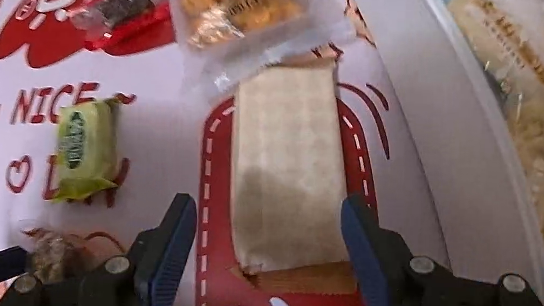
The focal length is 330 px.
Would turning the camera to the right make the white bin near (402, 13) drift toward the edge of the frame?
no
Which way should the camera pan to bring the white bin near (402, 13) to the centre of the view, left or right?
right
